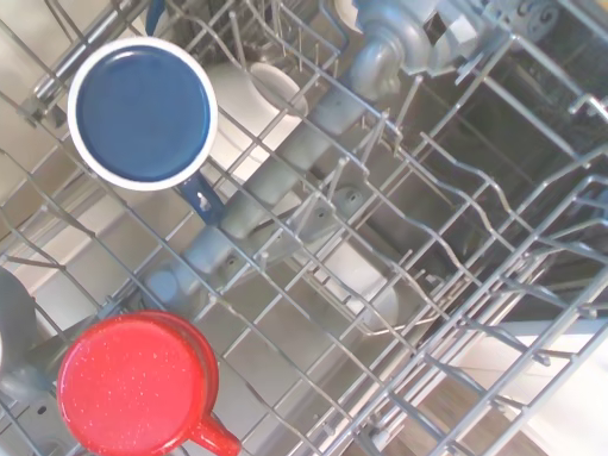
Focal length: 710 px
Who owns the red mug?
The photo can't show who owns the red mug.
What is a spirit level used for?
A spirit level is used to check whether a surface is perfectly horizontal or vertical.
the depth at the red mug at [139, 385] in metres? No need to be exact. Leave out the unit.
0.38
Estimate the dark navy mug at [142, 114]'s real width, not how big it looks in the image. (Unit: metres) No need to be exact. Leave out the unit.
0.08
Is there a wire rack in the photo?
Yes, there is a metal wire rack in the photo.
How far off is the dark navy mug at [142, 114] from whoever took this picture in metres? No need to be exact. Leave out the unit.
0.41
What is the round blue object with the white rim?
It is a mug turned upside down.
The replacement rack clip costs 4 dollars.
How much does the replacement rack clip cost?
The replacement rack clip costs 4 dollars.
